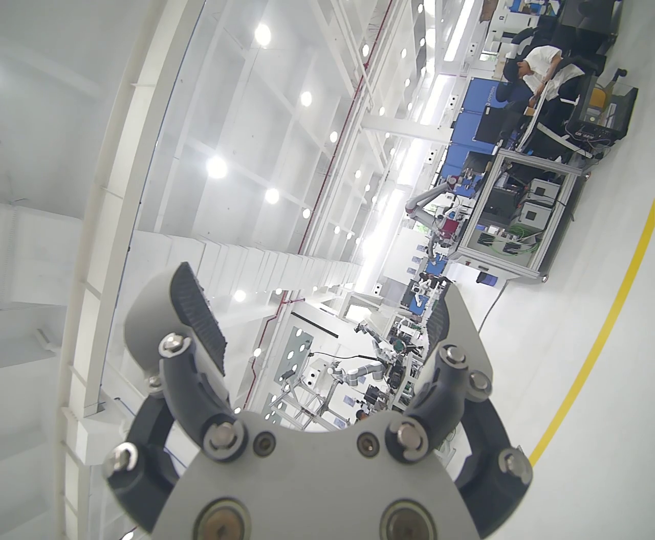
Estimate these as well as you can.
What is the distance between the camera and the point at 492,315?

3.52 m

Looking at this photo, what's the depth of the point at 476,222?

2.78 m

Distance from the point at 520,242 to the point at 531,335?

0.99 m

Estimate the depth separation of the point at 497,226 relative to the point at 539,418.

1.24 m

From where this photo was taken, how far away is the point at 510,203?

2.86 m

Let me know the depth of the point at 520,242.

2.57 m

